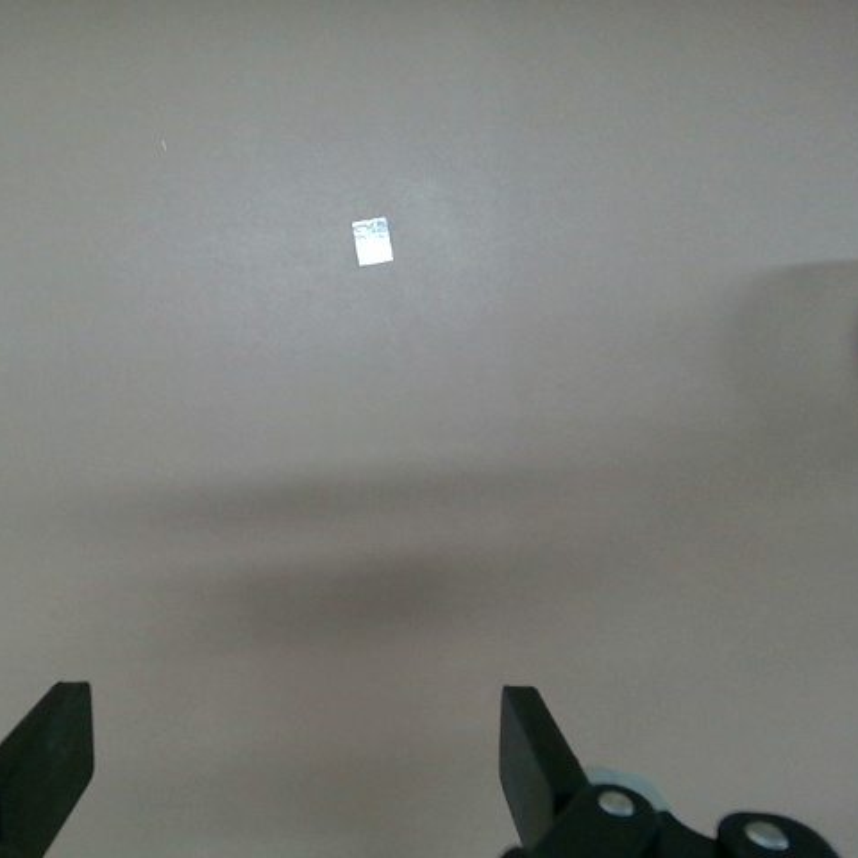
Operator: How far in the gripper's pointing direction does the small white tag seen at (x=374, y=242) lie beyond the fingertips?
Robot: 0.341 m.
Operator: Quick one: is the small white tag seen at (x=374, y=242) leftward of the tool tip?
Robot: No.
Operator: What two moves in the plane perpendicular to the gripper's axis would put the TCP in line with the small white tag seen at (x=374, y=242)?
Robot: Right by 0.032 m, up by 0.170 m.
